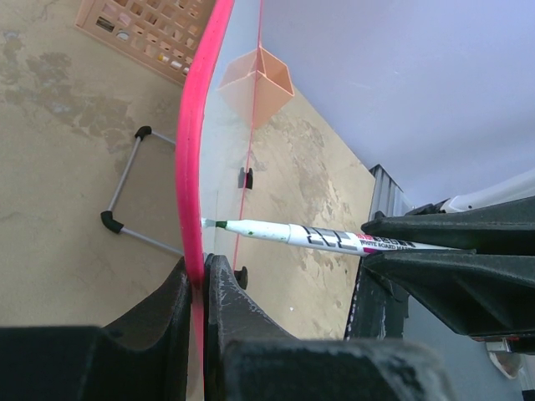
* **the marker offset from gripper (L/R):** 42 mm to the right.
